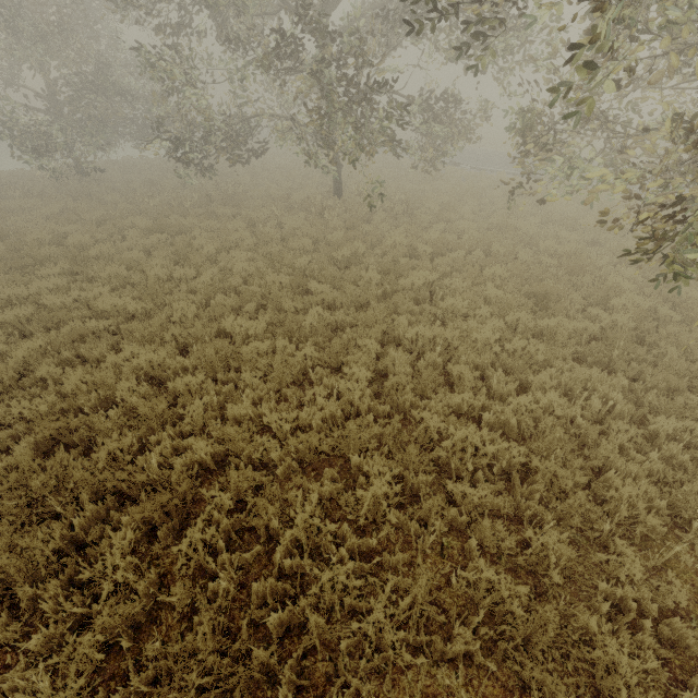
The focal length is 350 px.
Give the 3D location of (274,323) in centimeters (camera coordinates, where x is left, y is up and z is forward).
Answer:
(165, 57, 771)

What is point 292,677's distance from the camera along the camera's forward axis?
2.94 metres

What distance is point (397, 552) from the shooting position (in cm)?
386

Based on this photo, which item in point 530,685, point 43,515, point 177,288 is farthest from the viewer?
point 177,288

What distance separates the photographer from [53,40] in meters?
14.3

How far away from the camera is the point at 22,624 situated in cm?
353

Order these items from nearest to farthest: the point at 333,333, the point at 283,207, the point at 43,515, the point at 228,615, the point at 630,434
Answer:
the point at 228,615 → the point at 43,515 → the point at 630,434 → the point at 333,333 → the point at 283,207

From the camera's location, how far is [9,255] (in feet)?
34.9

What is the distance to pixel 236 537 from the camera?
12.8ft

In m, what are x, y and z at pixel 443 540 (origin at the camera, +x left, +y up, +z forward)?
(-1.11, -2.26, 4.12)

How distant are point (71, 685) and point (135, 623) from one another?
0.62 m

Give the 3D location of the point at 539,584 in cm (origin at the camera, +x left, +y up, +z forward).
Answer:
(-204, -252, 374)

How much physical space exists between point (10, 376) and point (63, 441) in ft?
6.06

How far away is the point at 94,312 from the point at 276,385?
16.5ft

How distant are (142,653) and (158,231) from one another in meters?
12.4

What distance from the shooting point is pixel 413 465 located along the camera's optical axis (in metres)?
4.62

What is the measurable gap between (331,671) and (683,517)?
4308 mm

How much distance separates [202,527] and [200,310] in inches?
205

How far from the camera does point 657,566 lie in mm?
3863

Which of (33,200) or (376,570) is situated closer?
(376,570)

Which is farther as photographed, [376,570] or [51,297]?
[51,297]

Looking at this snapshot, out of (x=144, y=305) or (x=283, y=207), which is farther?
(x=283, y=207)

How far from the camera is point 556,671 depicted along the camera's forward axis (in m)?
3.18
